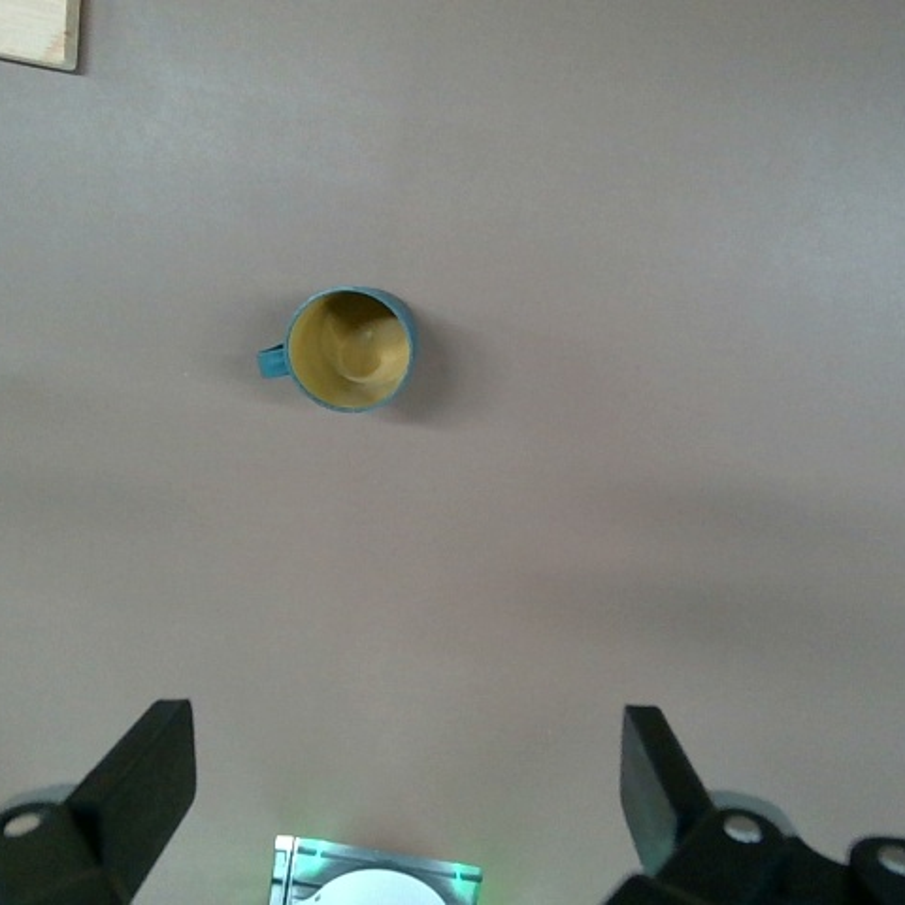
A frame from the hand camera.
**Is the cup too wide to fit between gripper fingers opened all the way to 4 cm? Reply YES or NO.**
YES

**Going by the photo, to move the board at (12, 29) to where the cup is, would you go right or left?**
right

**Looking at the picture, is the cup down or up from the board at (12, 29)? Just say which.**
down

